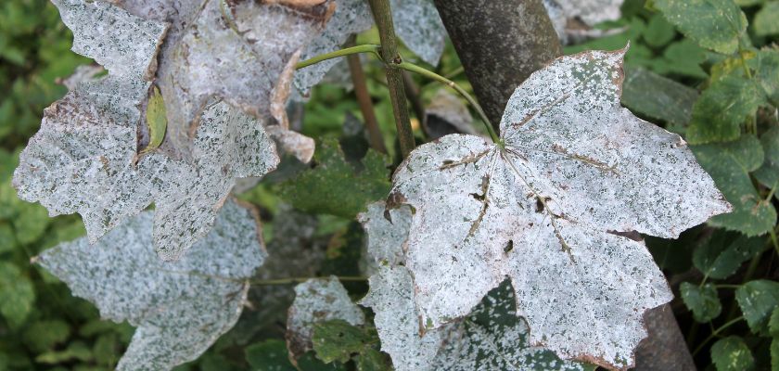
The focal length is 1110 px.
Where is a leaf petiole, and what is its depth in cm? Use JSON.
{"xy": [457, 89], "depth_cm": 42.5}
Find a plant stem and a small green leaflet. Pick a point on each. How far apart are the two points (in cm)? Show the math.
Plant stem: at (301, 280), depth ≈ 55.9 cm
Small green leaflet: at (156, 121), depth ≈ 38.3 cm
Difference in the image plane ≈ 7.9 cm
Depth difference = 55.9 - 38.3 = 17.6 cm
Straight-line distance = √(difference in the image plane² + depth difference²) = √(7.9² + 17.6²) = 19.3 cm
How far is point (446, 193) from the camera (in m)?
0.420
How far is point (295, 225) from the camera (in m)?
0.681
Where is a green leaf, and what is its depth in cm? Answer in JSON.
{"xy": [338, 183], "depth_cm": 54.1}
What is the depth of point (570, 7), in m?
0.600
